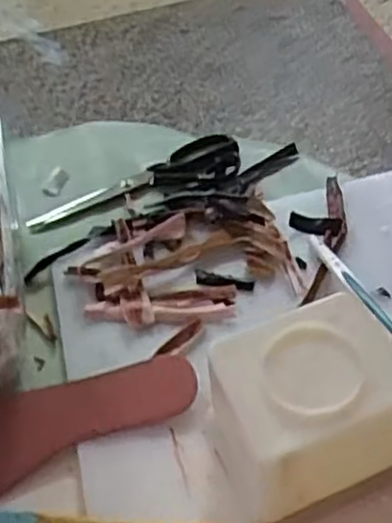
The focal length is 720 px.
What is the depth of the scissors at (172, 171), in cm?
73.2
